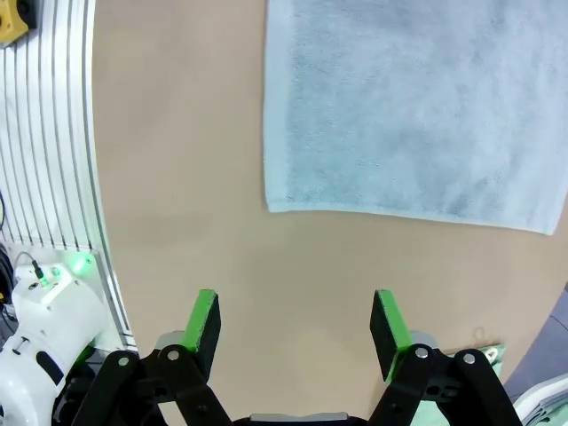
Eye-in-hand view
- Euclidean distance the towel @ (x=408, y=106) to pixel (x=131, y=123): 9.3 inches
- closer one (the towel @ (x=408, y=106), pixel (x=340, y=287)): The towel @ (x=408, y=106)
- pixel (x=392, y=224) depth (from camera): 11.4 inches
- lens-to-pixel (x=425, y=174) distance: 10.6 inches
- depth to pixel (x=129, y=93): 9.4 inches
- estimated depth of pixel (x=131, y=123): 9.8 inches
- measured depth of pixel (x=183, y=367): 3.4 inches
- measured depth of pixel (x=248, y=88): 9.4 inches
